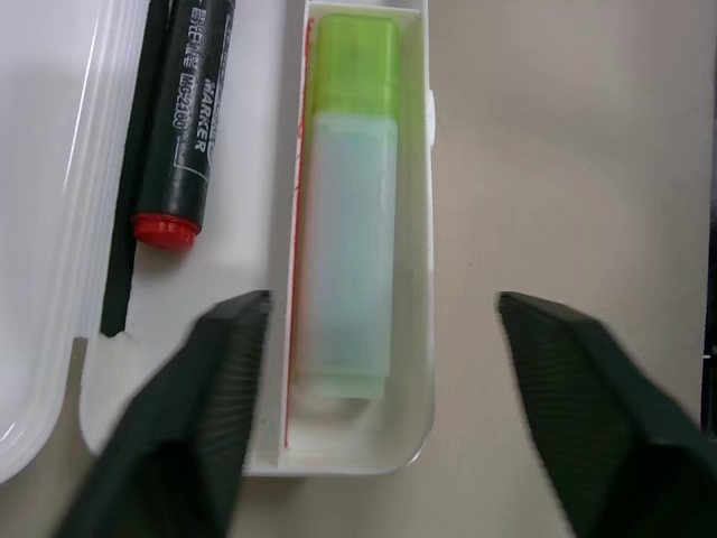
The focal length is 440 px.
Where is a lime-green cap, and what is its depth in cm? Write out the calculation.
Pixel: (360, 47)
Endpoints: (316, 63), (399, 68)
Size in the image = √((399 − 316)² + (68 − 63)²) = 83 px
Real size ≈ 2.4 cm
Distance from the camera = focal length × real size / size in the image = 440 × 2.4 / 83 = 12.7 cm
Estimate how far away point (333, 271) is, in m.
0.11
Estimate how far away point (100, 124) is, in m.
0.11
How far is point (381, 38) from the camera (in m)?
0.13
